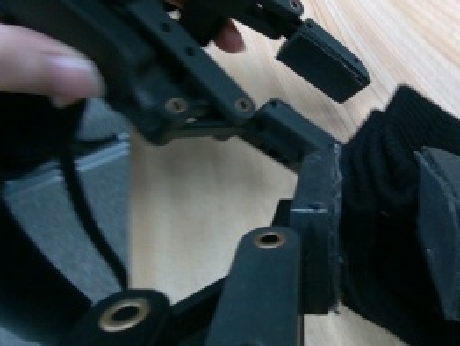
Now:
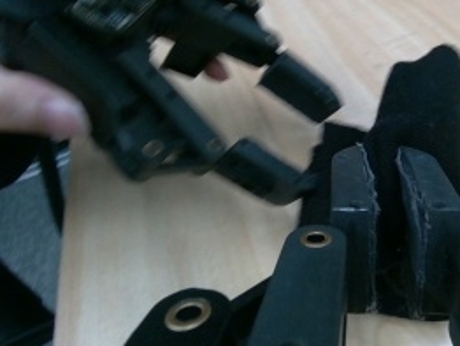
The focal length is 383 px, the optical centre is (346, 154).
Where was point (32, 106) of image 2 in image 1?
moved
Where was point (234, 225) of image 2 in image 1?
hidden
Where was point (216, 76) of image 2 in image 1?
moved
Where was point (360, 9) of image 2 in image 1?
out of view
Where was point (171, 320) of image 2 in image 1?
on the gripper
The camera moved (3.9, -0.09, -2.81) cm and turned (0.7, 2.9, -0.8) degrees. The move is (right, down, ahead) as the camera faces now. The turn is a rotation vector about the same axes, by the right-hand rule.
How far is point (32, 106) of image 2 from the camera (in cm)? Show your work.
Match in image 1: it moved, so can't triangulate
Estimated depth ≈ 12.7 cm
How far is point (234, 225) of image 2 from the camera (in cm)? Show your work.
Match in image 1: hidden, so can't triangulate
Estimated depth ≈ 18.5 cm
